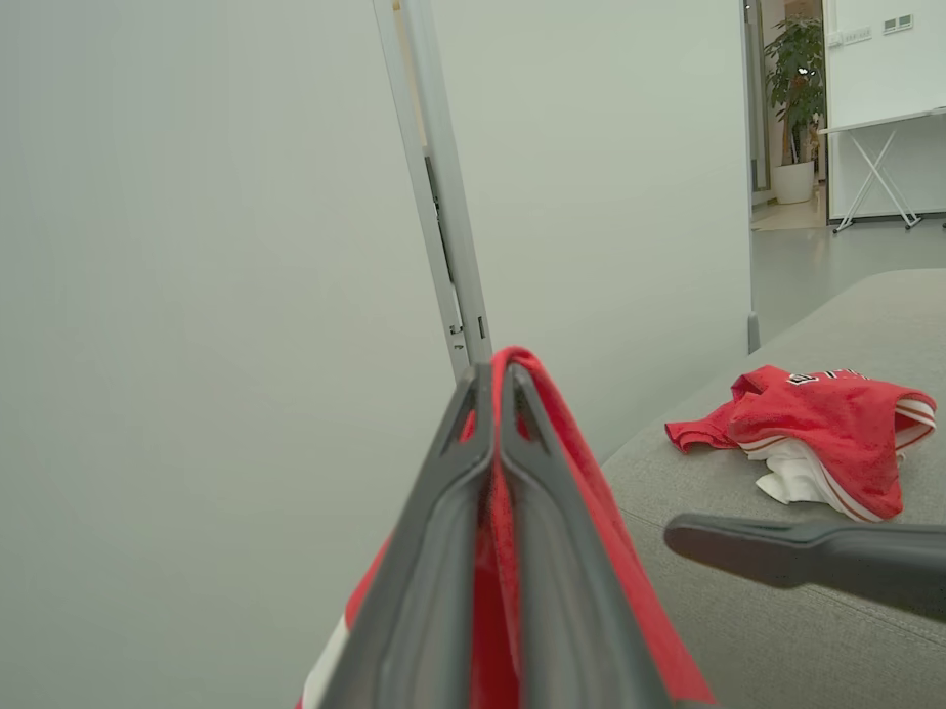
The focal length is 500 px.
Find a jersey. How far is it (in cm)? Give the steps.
Position in the image: (832, 431)
Endpoints: (779, 501), (816, 372)
Span in pixels = √((816 − 779)² + (501 − 372)²) = 134 px
Physical span ≈ 12.4 cm
Distance from the camera = focal length × physical span ÷ span in pixels = 500 × 12.4 ÷ 134 = 46.3 cm
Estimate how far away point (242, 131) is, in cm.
53.0
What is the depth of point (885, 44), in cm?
296.9
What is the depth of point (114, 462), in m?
0.488
